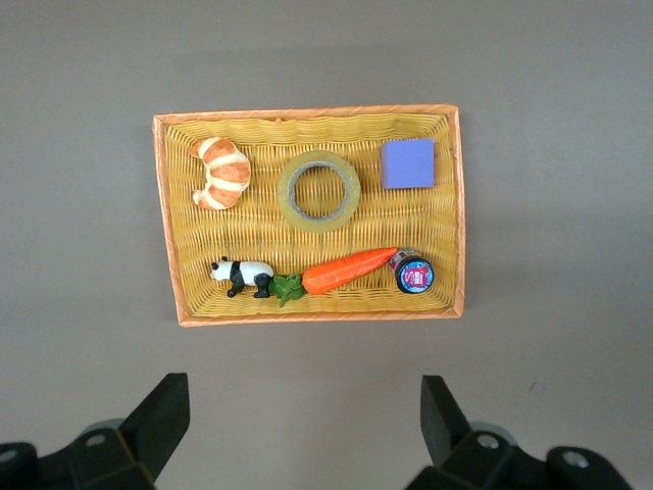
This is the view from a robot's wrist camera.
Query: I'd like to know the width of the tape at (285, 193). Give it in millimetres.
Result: 113 mm.
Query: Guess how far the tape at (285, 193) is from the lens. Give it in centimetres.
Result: 53.5 cm.
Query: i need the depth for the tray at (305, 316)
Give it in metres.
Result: 0.547 m.
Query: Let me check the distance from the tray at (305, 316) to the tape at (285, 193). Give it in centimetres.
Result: 17.1 cm.
